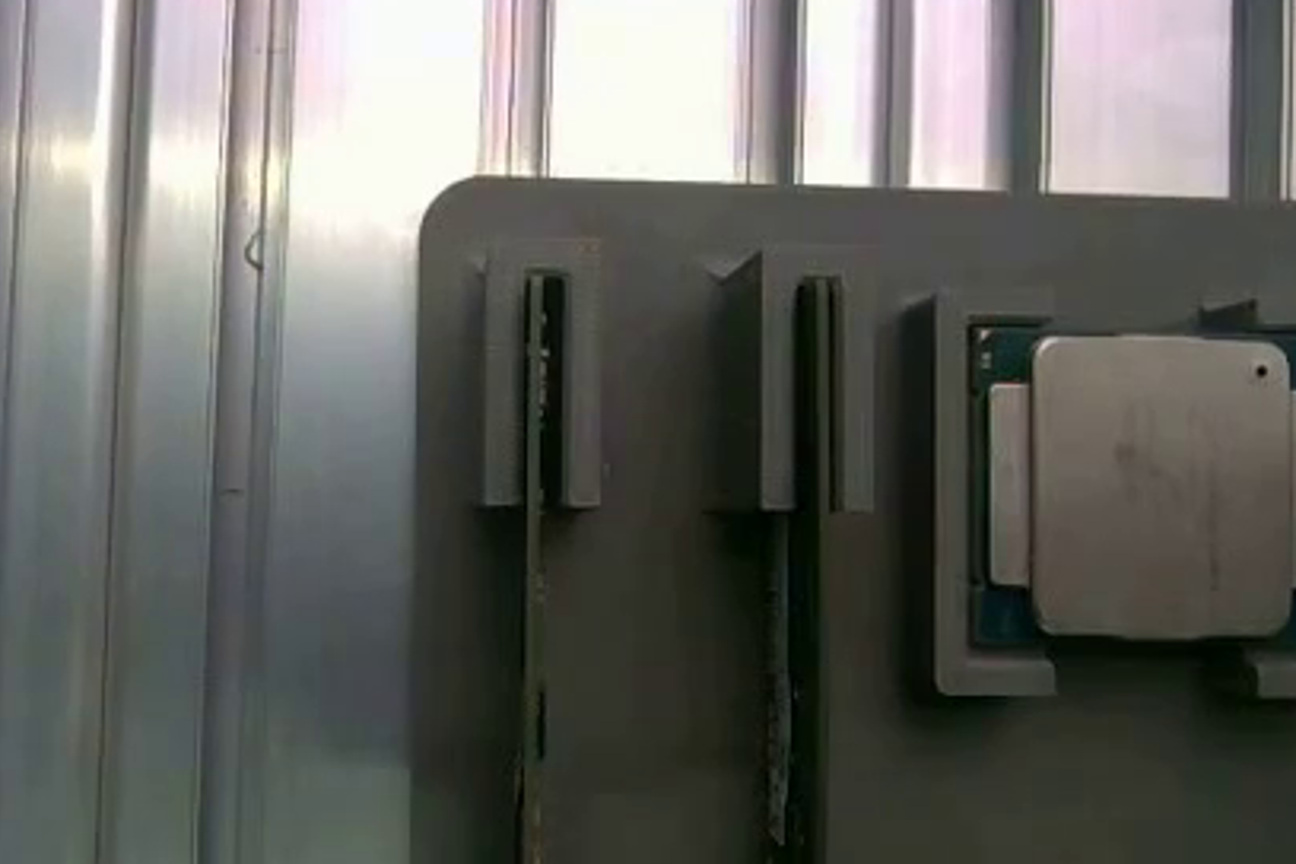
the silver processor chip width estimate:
1.5 in
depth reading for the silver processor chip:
6.9 in
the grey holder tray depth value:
7.2 in
